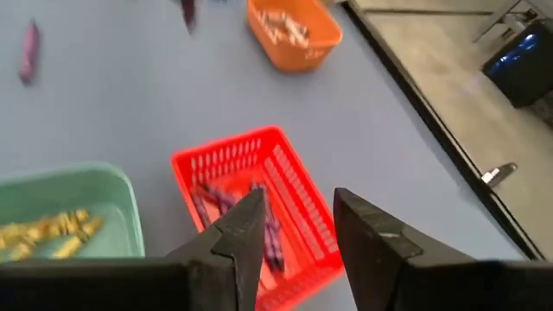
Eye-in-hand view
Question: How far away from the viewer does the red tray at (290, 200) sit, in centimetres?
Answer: The depth is 29.8 centimetres.

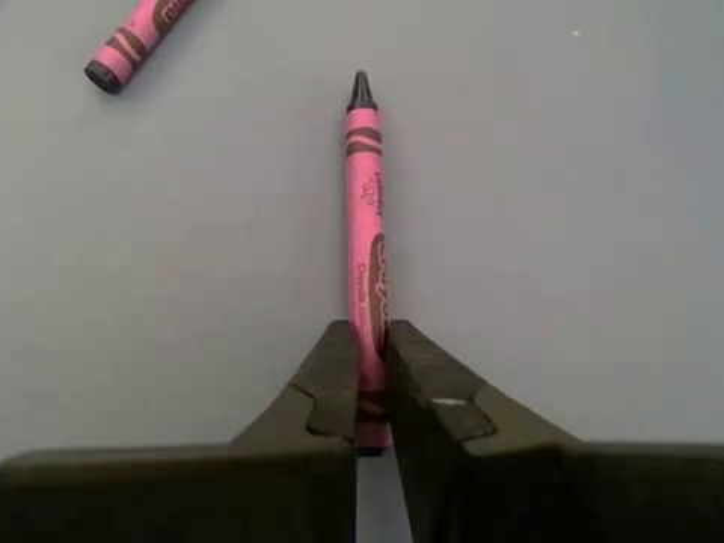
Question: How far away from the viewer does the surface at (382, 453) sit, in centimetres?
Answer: The depth is 10.4 centimetres.

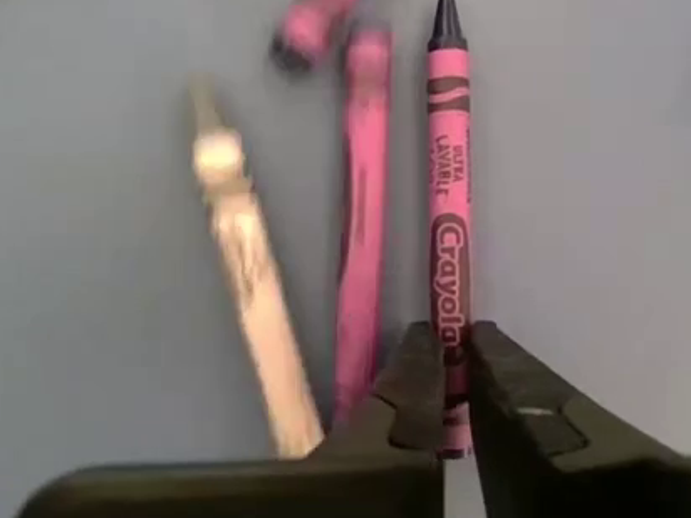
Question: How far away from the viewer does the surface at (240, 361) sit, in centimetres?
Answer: The depth is 10.6 centimetres.

